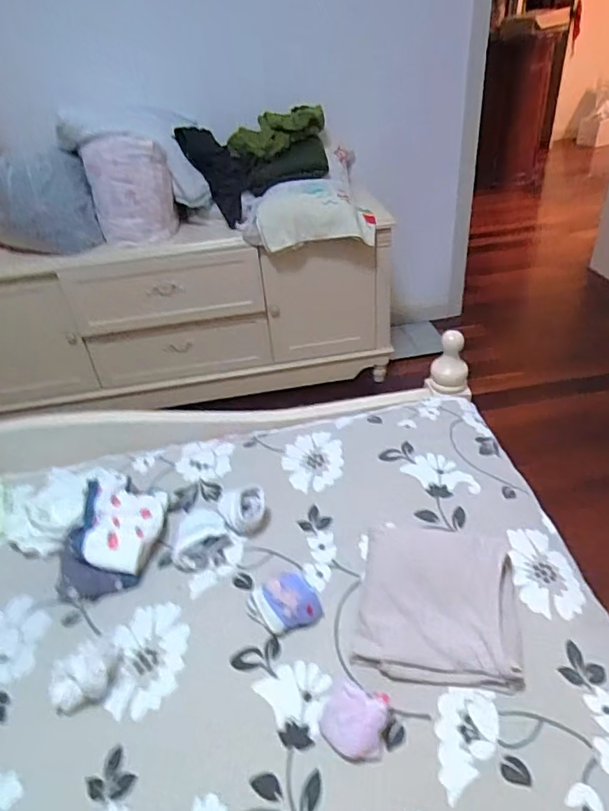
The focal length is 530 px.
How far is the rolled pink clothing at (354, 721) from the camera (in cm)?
60.5
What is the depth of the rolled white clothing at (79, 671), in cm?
67.0
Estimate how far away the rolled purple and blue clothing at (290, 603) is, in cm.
72.0
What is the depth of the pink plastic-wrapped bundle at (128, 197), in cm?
153.9
